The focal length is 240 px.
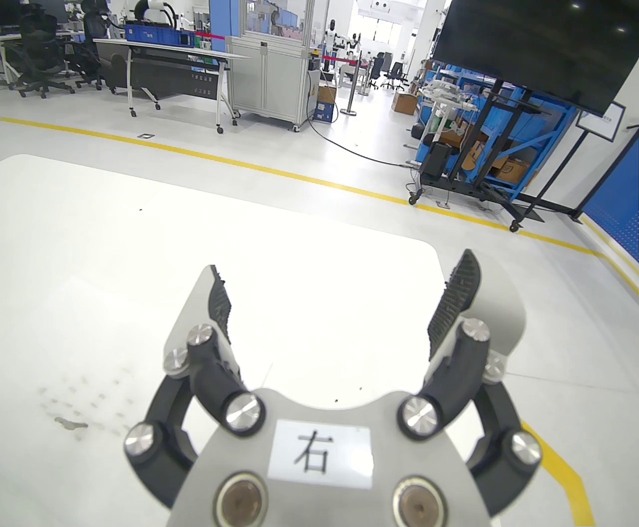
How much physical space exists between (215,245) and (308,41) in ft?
10.93

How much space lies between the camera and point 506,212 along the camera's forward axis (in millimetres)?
2441

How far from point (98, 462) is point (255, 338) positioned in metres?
0.18

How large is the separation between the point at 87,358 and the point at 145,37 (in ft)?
11.41

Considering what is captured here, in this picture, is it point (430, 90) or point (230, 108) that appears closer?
point (430, 90)

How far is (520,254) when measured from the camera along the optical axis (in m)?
1.90

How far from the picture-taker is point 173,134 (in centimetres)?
247.5

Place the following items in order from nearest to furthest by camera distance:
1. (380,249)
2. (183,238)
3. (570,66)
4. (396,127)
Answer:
(183,238), (380,249), (570,66), (396,127)

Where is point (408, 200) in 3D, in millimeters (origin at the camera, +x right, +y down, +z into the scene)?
(766, -460, 2278)

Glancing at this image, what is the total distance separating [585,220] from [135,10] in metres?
5.97

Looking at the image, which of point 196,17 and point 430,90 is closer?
point 430,90

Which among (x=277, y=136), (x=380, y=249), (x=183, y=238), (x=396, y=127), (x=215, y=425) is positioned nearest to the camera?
(x=215, y=425)

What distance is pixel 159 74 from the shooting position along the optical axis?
2545 mm

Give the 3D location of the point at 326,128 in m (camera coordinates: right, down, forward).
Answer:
(-0.009, -1.775, 3.514)

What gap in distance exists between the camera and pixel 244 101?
3040 millimetres

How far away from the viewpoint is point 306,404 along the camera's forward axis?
0.26 metres

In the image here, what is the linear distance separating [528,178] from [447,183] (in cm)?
108.7

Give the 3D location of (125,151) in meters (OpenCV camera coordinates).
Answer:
(-1.836, -0.881, 2.050)

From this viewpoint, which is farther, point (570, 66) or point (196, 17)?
point (196, 17)

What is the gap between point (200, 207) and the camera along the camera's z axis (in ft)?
1.54

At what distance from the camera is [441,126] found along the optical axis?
2736 millimetres

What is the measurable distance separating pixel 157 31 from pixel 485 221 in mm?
3751

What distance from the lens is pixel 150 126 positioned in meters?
2.53
